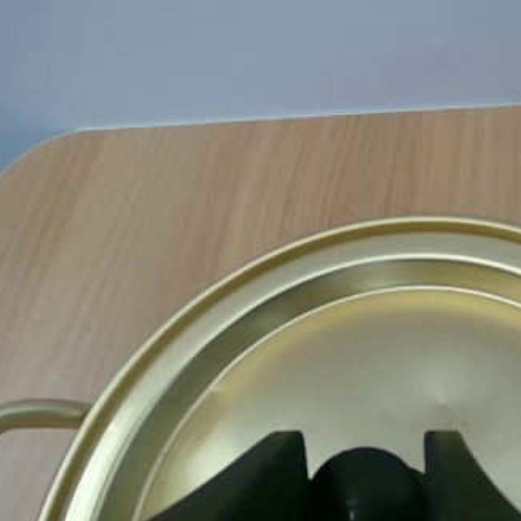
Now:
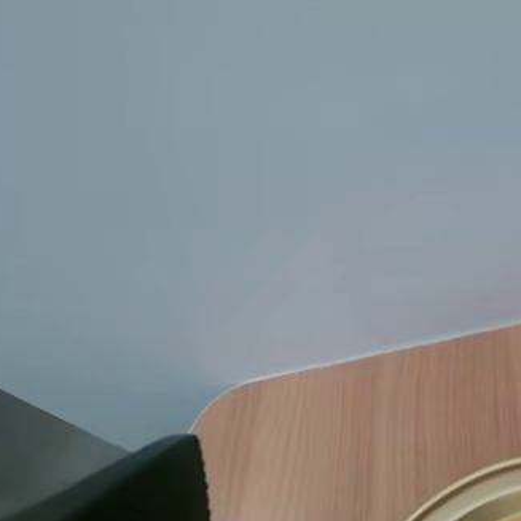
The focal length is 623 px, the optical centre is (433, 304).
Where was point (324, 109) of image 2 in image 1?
out of view
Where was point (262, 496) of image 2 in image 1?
[77, 262]
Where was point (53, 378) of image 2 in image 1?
out of view
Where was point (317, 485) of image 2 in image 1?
[150, 258]
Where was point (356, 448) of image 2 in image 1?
[206, 222]
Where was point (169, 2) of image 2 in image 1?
out of view
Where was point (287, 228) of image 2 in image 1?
out of view
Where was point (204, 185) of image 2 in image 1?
out of view
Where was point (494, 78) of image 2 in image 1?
out of view
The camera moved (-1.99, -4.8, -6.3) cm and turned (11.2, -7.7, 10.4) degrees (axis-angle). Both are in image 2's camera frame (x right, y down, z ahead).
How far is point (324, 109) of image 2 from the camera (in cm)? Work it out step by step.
Same point in image 1: out of view, so can't triangulate
Estimated depth ≈ 24.5 cm
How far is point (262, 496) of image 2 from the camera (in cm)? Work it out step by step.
Same point in image 1: (77, 262)
Lens distortion: small
With the camera's turn undone = (77, 262) rotated by (-11.2, 7.7, -10.4) degrees = (185, 437)
Shift in x = 185 − 262 = -77 px
Pixels from centre = 185 − 433 = -248 px
Depth = (focal length × move right − pixels from centre × move ahead) ÷ shift = (623 × (-1.99) − (-248) × (-6.3)) ÷ (-77) = (-1239.77 − 1562.4) ÷ (-77) = -2802.17 ÷ (-77) = 36.4 cm
